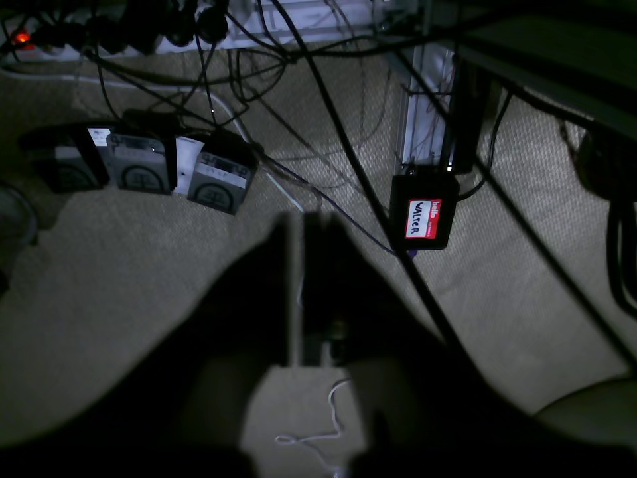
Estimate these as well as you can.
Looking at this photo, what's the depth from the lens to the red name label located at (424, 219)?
About 0.603 metres from the camera.

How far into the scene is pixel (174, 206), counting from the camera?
Depth: 0.641 metres.

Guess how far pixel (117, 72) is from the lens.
It's about 0.531 metres away.

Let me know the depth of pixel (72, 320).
0.791 metres from the camera.

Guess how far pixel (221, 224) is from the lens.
I'd say 0.663 metres.

